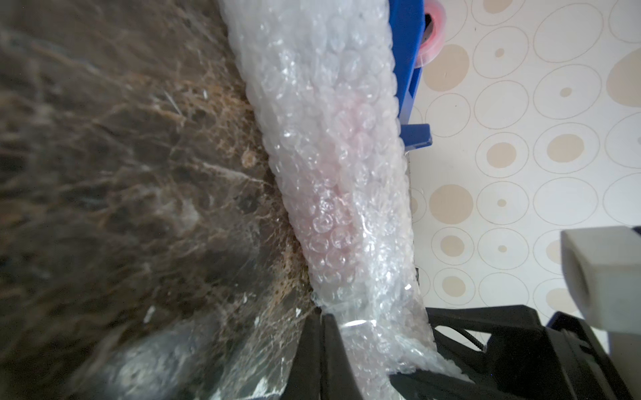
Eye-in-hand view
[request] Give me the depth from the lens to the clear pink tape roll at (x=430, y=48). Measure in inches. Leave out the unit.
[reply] 7.4
